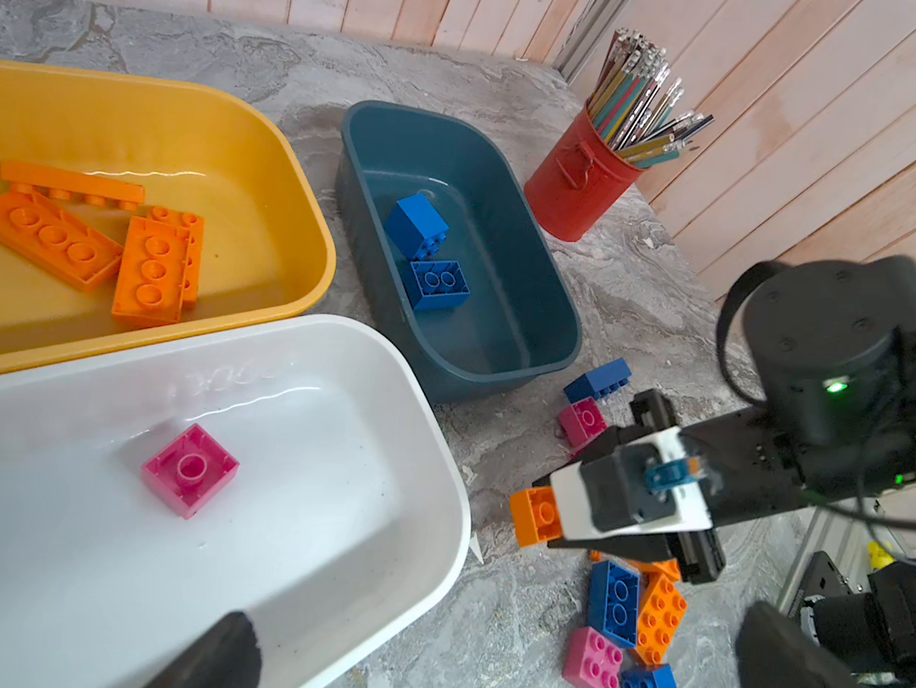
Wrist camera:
Is the white container @ column 36, row 585 rightward of where the gripper currently is? Yes or no?

no

For this image, determine the depth of the white container @ column 36, row 585. Answer in cm.

around 22.1 cm

